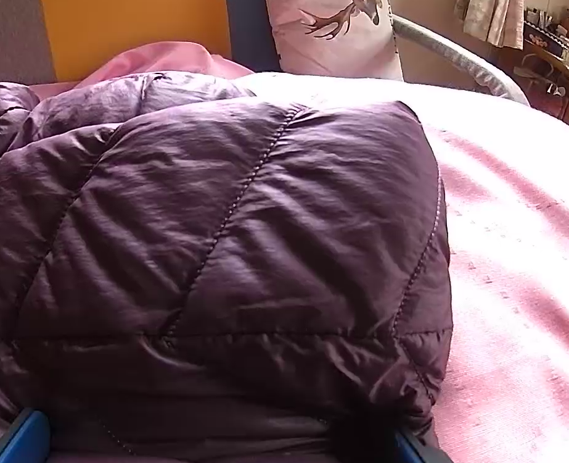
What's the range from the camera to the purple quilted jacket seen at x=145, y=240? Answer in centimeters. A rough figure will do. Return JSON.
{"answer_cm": 9}
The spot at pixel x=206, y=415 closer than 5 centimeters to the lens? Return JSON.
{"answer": false}
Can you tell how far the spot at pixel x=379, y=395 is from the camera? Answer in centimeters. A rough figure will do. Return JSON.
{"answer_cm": 8}
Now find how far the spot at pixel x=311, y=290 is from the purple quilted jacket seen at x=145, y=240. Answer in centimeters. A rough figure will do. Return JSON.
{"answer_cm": 4}
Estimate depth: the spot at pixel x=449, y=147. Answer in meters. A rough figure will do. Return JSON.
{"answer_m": 0.22}
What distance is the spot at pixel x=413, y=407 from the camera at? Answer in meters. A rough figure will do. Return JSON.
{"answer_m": 0.09}
